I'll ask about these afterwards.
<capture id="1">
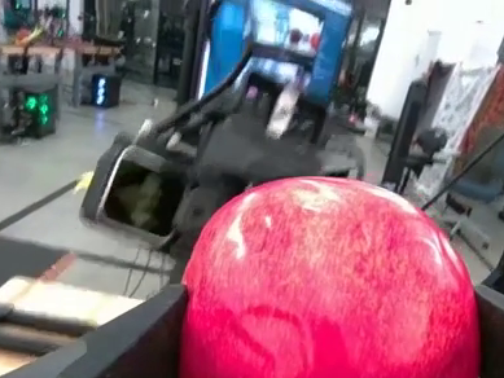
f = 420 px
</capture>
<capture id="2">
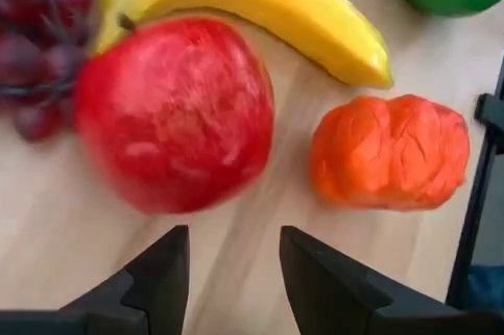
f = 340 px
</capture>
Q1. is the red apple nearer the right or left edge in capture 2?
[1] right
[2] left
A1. 2

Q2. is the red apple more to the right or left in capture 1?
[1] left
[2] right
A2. 2

